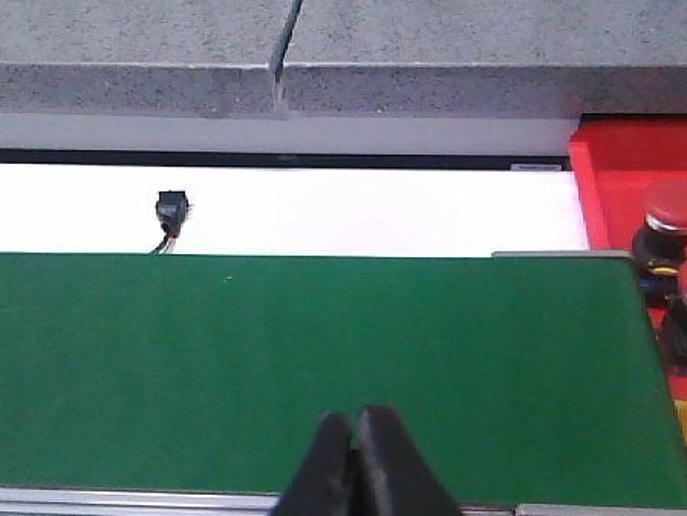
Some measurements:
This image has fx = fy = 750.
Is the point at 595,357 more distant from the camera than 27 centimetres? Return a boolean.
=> true
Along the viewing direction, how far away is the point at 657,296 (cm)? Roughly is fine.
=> 46 centimetres
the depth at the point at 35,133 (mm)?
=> 620 millimetres
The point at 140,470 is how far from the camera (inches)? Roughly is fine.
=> 13 inches
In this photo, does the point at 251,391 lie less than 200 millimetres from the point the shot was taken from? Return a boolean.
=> false
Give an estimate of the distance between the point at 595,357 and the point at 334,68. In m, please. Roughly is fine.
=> 0.28 metres
